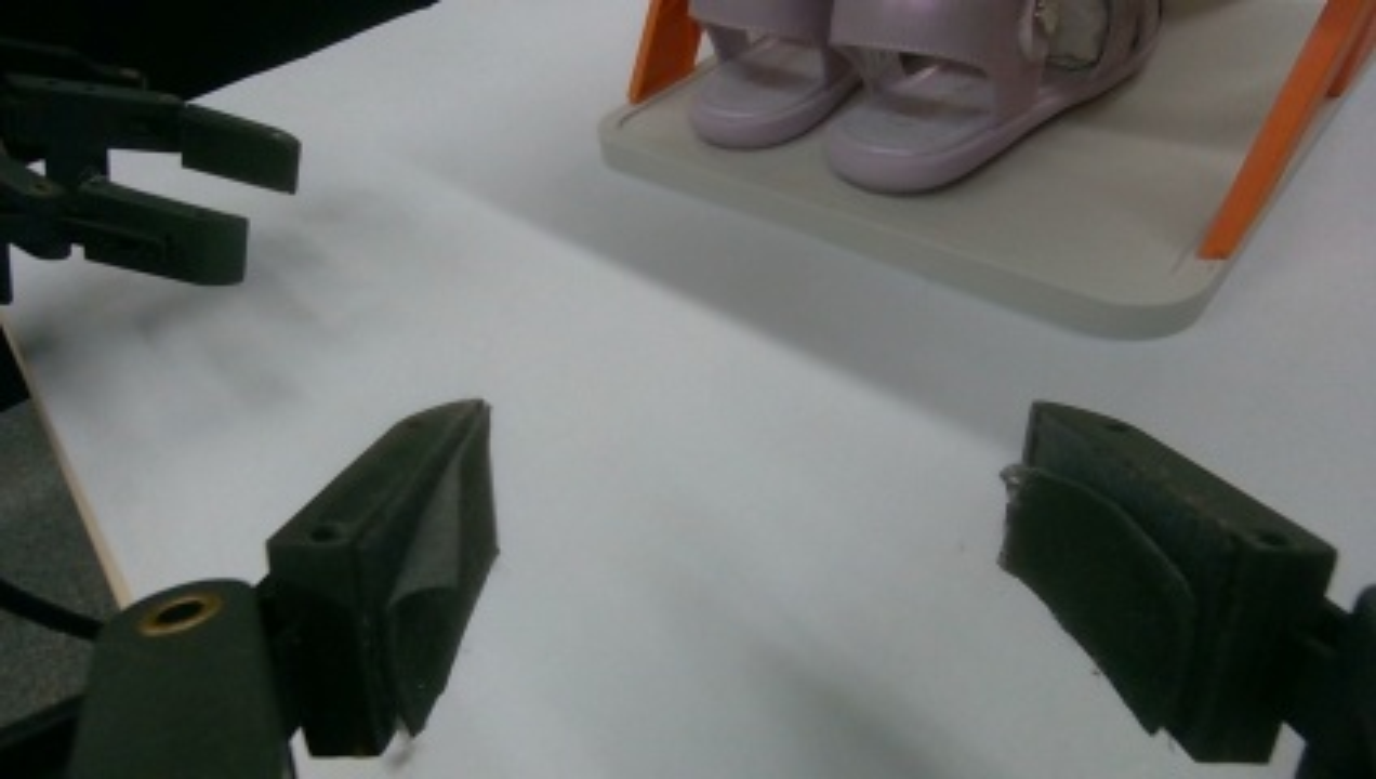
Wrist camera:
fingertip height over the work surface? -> The tips are 6.1 cm up.
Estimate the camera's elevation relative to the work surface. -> The camera is at 14.6 cm.
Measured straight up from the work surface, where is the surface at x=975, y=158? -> Its height is 1.6 cm.
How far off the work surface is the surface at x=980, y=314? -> Its height is 0.0 cm.
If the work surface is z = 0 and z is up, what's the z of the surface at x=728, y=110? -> Its height is 2.3 cm.
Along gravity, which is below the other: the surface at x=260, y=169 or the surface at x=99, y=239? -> It's the surface at x=260, y=169.
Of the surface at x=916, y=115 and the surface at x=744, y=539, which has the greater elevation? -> The surface at x=916, y=115 is higher.
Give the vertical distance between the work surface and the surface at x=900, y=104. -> Its height is 2.6 cm.
